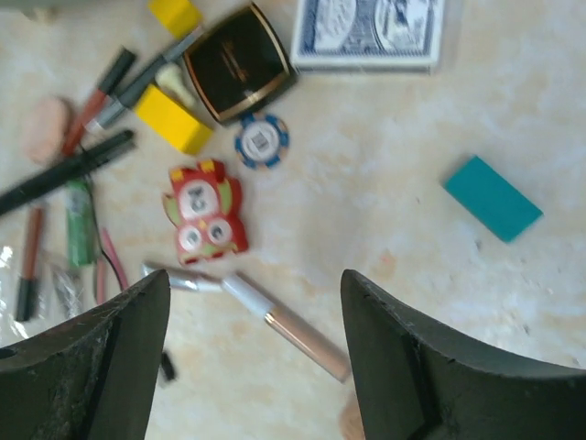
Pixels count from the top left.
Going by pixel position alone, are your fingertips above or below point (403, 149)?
below
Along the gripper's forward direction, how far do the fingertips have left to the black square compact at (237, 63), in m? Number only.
0.175
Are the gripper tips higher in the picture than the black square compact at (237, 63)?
no
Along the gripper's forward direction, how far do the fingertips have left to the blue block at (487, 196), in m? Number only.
0.078
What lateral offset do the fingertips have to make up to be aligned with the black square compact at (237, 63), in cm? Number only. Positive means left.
+1.5
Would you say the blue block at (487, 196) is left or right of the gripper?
right
